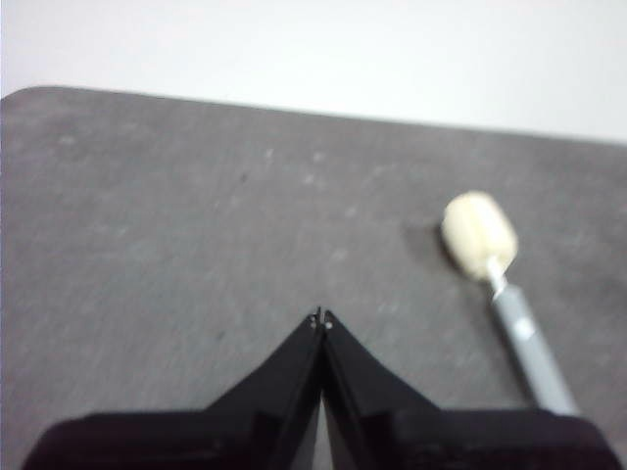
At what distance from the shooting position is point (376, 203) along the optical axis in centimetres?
50.0

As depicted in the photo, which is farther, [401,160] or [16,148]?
[401,160]

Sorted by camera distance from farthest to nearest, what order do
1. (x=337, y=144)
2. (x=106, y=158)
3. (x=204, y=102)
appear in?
1. (x=204, y=102)
2. (x=337, y=144)
3. (x=106, y=158)

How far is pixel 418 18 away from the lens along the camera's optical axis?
0.661 metres

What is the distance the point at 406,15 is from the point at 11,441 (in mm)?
672

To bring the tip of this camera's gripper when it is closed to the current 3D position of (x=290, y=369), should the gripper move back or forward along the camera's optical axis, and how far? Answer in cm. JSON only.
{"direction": "back", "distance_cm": 3.9}

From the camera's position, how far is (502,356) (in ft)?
1.055

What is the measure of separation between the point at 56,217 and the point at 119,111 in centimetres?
29.7

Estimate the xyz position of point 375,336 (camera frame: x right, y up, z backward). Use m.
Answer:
(0.039, -0.072, -0.320)

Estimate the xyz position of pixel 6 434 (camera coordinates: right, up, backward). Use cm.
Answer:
(-15.8, -10.0, -22.3)

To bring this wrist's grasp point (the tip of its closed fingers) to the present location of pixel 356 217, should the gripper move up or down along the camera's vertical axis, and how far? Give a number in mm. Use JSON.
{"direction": "up", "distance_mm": 46}

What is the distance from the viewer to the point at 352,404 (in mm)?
81

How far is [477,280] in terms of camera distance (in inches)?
15.76

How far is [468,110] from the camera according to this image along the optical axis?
2.473 ft

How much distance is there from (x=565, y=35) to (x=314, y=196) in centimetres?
51.0

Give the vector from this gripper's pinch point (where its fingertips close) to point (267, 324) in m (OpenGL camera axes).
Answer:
(-0.037, -0.036, -0.182)

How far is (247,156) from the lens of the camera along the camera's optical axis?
0.560 metres

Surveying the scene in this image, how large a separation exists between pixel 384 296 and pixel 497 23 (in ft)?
1.740

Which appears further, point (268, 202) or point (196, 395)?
point (268, 202)

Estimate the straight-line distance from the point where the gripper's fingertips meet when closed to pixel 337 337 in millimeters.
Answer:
22

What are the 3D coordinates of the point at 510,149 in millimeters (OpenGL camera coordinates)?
(311, 142, -733)

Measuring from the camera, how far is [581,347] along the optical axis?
0.343 meters

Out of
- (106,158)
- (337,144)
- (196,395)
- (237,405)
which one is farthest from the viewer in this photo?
(337,144)

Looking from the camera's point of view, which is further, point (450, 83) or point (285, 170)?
point (450, 83)

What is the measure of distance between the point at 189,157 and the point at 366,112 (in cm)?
32.9

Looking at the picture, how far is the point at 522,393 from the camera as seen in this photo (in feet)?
0.968

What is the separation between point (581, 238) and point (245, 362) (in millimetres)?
407
